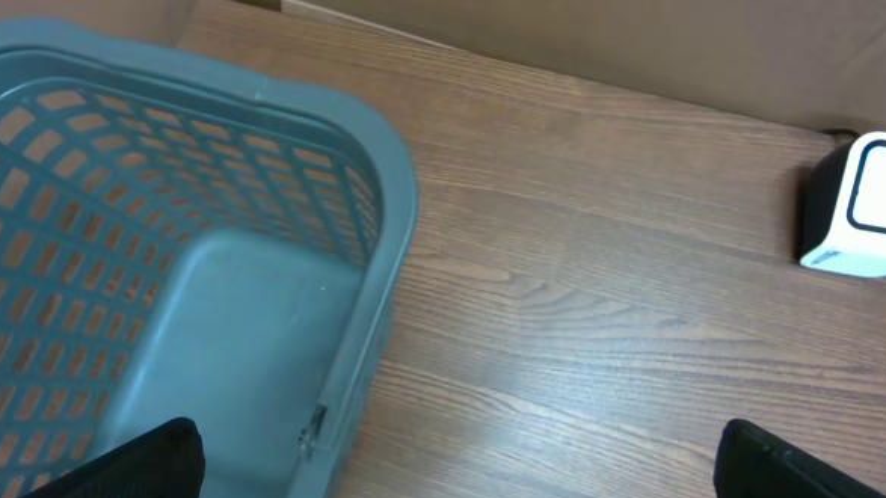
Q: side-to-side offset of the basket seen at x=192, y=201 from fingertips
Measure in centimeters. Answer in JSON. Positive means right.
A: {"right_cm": -23.6}
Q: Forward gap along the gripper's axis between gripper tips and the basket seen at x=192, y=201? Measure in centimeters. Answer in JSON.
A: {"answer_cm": 35.6}
